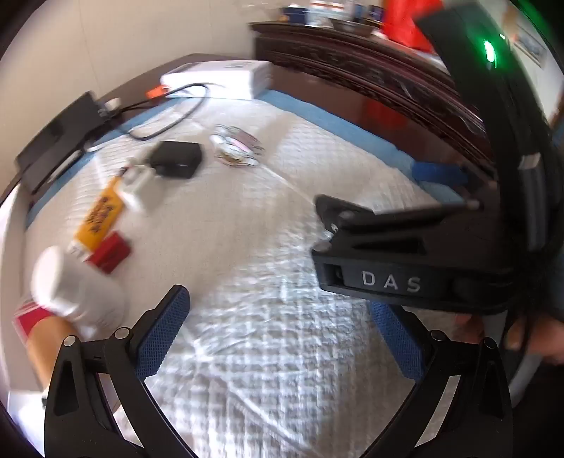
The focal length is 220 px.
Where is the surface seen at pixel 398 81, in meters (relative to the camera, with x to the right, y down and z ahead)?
(0.280, -0.349, 0.365)

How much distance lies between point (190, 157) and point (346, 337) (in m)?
0.160

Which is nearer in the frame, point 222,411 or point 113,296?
point 222,411

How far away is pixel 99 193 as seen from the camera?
14.7cm

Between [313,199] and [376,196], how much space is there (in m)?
0.048

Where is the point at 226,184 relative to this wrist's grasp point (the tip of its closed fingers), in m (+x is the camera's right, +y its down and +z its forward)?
(-0.038, -0.068, 0.019)

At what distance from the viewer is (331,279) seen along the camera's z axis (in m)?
0.083

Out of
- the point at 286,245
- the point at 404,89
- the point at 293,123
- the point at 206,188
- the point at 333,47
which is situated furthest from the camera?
the point at 333,47

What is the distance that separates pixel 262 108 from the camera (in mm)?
213

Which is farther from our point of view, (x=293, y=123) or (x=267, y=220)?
(x=293, y=123)

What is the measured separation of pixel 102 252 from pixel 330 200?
0.498ft

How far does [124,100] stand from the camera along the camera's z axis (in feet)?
0.888

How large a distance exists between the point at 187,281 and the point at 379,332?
0.357 ft

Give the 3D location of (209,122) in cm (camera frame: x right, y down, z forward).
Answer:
(-7.3, -11.3, 19.8)

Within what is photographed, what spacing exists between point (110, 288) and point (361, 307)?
0.495ft

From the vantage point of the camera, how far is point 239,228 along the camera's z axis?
0.131 metres

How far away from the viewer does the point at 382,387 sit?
8.1cm

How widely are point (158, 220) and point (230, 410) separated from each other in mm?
124

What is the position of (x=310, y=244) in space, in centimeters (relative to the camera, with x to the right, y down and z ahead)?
(1.8, 0.8, 12.6)

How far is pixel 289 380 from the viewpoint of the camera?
86 mm

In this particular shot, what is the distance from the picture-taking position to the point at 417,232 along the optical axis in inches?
2.55

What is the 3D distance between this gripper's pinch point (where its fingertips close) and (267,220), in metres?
0.042

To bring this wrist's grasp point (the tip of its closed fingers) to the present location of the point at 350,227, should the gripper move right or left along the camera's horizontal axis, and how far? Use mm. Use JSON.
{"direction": "right", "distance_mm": 30}

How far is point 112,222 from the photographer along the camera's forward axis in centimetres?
13.1

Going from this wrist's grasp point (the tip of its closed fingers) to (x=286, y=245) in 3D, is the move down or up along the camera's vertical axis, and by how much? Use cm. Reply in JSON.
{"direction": "up", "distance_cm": 2.6}

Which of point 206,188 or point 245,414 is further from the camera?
point 206,188

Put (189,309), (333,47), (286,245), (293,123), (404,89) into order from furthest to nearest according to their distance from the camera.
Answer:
(333,47) > (404,89) > (293,123) > (286,245) > (189,309)
